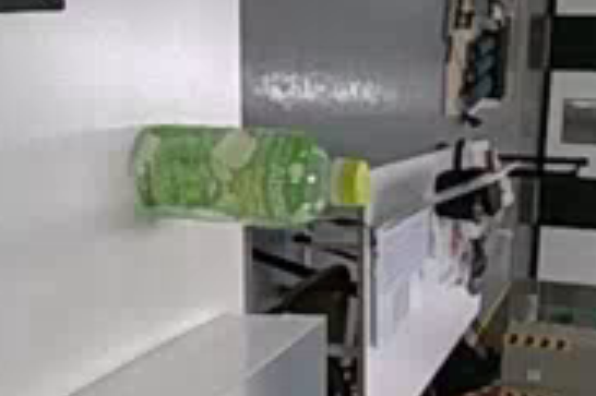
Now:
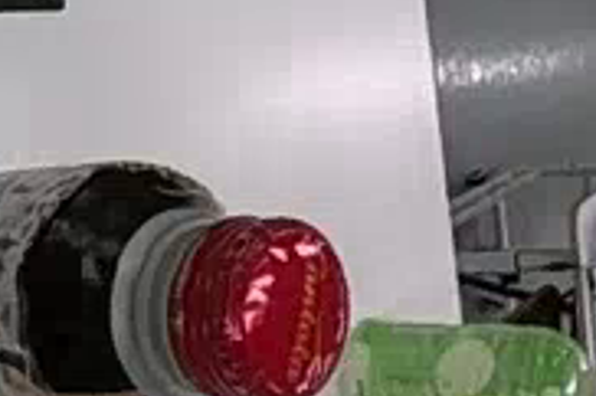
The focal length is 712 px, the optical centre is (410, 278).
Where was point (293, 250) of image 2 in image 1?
out of view
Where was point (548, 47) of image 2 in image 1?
[368, 65]
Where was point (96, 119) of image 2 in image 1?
out of view
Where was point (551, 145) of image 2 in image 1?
[362, 157]
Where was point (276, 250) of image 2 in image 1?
out of view
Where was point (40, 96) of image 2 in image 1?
out of view
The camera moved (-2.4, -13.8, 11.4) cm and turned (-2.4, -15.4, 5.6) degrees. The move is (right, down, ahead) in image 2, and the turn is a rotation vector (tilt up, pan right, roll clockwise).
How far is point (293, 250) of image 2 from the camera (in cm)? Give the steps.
In image 1: out of view, so can't triangulate
Estimated depth ≈ 13.3 cm
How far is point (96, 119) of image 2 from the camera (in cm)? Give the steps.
In image 1: out of view, so can't triangulate
Estimated depth ≈ 24.3 cm
